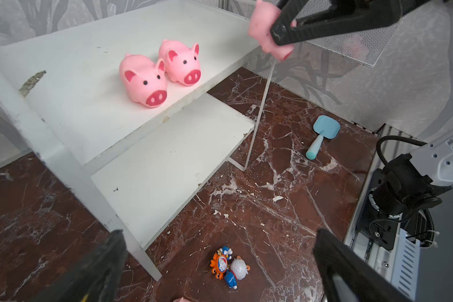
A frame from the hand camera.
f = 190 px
The arm sets a ruler down so it separates the pink pig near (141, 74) from the blue shovel. Which side of the ruler is the pink pig on in the image, right or left?
Left.
If the camera photo were rotated 360 degrees, which side of the blue shovel would the pink pig appear on: left or right?
Left.
Using a depth slice that isolates whichever of the pink pig and the blue shovel is nearer, would the slice contain the blue shovel?
No.
Subtracting the camera distance of the blue shovel from that of the pink pig, is the result positive or negative?
Negative.
